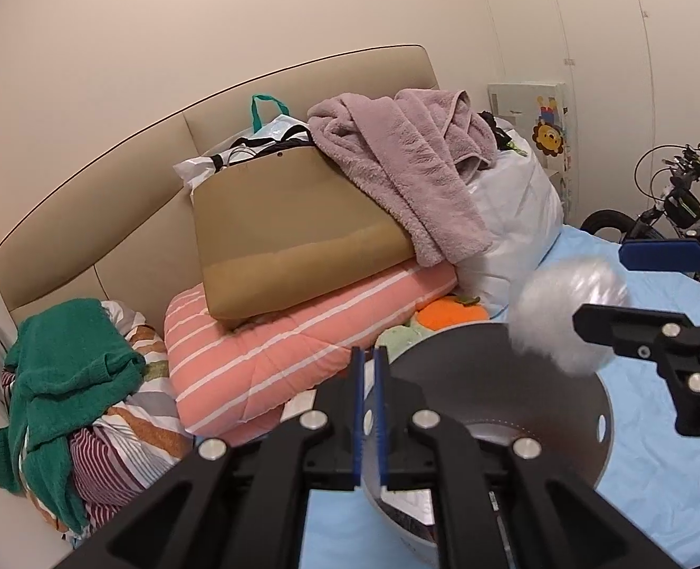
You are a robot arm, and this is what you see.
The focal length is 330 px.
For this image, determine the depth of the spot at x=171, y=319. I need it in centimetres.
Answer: The spot at x=171, y=319 sits about 63.3 cm away.
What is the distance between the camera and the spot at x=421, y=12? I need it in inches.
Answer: Roughly 36.7 in.
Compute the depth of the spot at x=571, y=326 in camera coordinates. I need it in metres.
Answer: The spot at x=571, y=326 sits about 0.121 m away.
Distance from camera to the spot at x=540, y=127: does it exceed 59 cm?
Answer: yes
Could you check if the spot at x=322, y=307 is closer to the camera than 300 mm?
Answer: no
